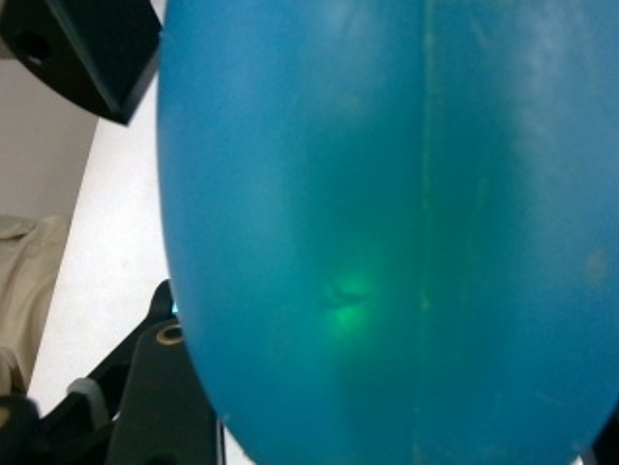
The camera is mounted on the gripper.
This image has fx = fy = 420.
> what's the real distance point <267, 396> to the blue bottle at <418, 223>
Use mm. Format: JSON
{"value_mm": 23}
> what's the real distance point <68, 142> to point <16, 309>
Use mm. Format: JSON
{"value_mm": 887}
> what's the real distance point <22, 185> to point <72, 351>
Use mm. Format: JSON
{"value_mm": 1028}
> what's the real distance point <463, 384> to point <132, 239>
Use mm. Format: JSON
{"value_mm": 255}
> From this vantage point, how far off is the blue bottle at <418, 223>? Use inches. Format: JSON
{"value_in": 1.4}
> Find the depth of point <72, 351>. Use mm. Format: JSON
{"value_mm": 236}
